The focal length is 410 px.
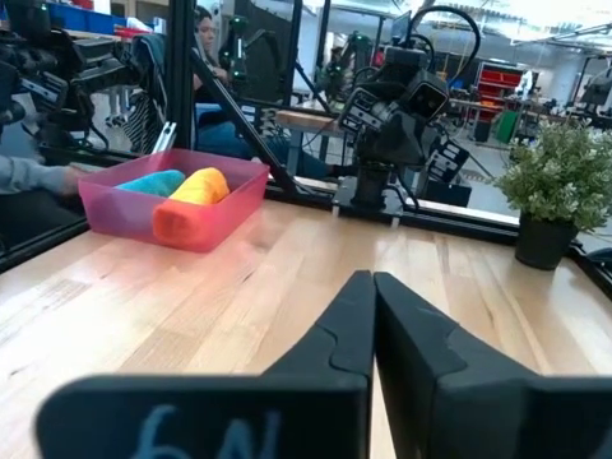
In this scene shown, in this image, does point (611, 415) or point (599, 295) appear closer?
point (611, 415)

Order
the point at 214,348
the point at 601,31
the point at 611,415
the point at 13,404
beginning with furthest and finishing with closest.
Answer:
the point at 601,31
the point at 214,348
the point at 13,404
the point at 611,415

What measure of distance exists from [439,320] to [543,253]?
2.095ft

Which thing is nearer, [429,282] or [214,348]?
[214,348]

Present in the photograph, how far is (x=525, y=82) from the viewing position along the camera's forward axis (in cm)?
430.7

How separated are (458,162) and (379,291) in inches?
21.81

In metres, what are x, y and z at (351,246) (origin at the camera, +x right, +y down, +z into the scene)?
(0.071, 0.026, 0.636)

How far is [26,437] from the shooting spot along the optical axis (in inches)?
10.74

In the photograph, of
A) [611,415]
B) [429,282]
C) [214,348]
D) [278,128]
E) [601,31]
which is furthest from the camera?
[601,31]

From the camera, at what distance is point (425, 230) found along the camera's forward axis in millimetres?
742

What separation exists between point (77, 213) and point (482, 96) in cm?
464.5

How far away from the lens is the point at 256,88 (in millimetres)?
2027

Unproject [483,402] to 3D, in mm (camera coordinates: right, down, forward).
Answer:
(22, 21, 49)

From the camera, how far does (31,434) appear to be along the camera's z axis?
0.906ft

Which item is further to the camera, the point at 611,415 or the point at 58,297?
the point at 58,297

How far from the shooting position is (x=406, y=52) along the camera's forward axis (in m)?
0.580

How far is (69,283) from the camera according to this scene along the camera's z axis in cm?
44.6

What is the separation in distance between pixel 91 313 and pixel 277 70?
1.833 metres

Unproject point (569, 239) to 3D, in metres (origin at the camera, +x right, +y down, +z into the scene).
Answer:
(0.396, 0.014, 0.592)

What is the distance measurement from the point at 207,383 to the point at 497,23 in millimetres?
5133

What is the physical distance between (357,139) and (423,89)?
0.116 metres

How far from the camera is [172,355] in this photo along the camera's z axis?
1.192ft

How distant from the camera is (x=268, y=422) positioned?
0.036m
